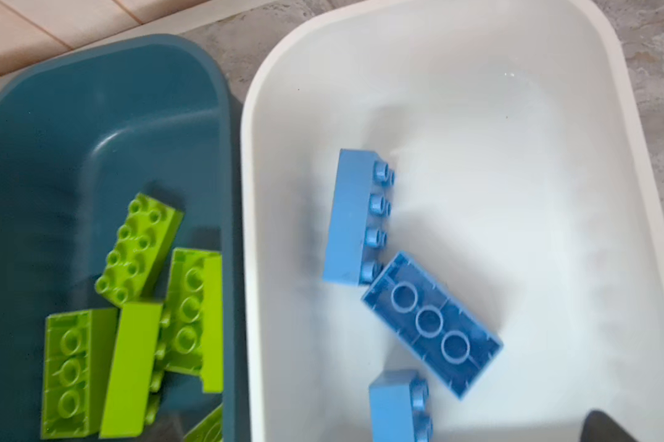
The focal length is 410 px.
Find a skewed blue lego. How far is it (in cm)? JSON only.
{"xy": [415, 306], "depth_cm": 19.9}
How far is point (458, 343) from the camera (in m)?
0.198
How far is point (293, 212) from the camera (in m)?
0.209
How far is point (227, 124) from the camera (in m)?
0.192
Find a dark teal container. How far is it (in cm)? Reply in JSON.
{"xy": [118, 121], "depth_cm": 27.9}
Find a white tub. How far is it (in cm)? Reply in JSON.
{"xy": [468, 74], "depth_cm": 23.2}
